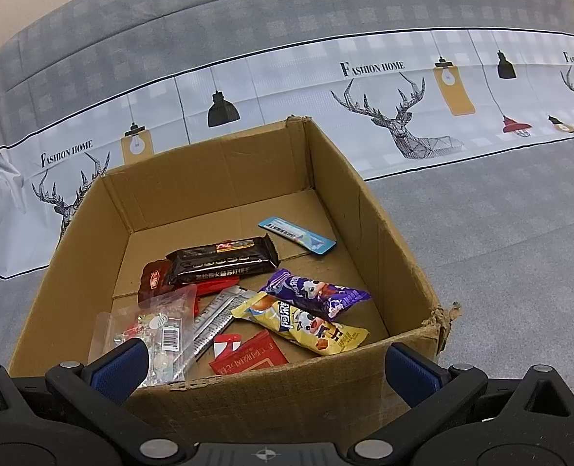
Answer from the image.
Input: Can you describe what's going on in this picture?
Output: An open cardboard box holding an assortment of packaged items in colourful wrappers sits in front of a grey surface. Behind it runs a white band of fabric printed with deer heads, hanging lamps and the words "Fashion Home". Dark gripper fingers with blue pads reach in from the bottom corners.
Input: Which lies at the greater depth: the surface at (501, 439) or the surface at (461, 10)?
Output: the surface at (461, 10)
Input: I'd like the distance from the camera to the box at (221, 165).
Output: 17.8in
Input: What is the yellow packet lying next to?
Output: It lies right next to a purple packet.
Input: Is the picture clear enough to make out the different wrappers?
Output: Yes, the image is fairly sharp and evenly lit, so the wrappers are easy to tell apart.
